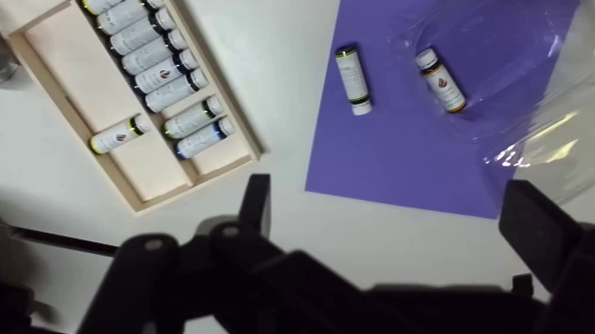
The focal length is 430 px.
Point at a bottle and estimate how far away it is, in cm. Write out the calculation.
Location: (220, 129)
Opposite edges: (176, 154), (231, 124)
Span in pixels = √((231 - 176)² + (154 - 124)²) = 63 px
True span ≈ 7.7 cm
Distance = focal length × true span / span in pixels = 430 × 7.7 / 63 = 52.6 cm
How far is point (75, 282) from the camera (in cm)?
62.7
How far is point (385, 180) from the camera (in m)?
0.557
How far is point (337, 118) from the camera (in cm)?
52.8
